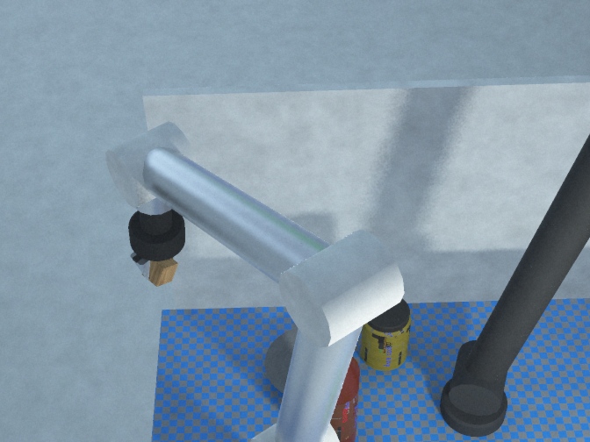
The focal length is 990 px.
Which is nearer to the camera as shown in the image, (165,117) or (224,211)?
(224,211)

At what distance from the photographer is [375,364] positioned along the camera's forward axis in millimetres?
1726

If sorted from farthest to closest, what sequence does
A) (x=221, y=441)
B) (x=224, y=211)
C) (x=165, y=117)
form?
1. (x=165, y=117)
2. (x=221, y=441)
3. (x=224, y=211)

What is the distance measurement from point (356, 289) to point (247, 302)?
46.44 inches

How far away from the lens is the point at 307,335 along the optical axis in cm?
104.6

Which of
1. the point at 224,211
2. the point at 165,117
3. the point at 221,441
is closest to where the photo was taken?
the point at 224,211

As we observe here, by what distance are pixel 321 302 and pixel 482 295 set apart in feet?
4.09

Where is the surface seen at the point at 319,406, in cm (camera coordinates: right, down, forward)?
(2.9, 22.6, 121.1)

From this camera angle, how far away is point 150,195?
1355 millimetres

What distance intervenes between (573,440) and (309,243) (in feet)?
2.64

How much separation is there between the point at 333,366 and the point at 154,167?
1.243 feet

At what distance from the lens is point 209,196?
1.21 metres

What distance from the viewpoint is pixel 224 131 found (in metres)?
1.80

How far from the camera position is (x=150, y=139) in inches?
53.36

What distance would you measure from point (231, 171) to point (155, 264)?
0.37 meters

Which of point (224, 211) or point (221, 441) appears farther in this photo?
point (221, 441)

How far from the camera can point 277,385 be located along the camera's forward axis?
1699 mm

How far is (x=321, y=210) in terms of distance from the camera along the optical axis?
6.421 feet

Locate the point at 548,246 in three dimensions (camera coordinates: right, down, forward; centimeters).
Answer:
(33.5, 3.4, 132.1)

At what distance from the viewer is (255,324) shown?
5.953ft

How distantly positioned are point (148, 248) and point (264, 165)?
45.4 centimetres

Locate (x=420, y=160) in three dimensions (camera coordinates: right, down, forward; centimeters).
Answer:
(23.6, -11.4, 186.6)
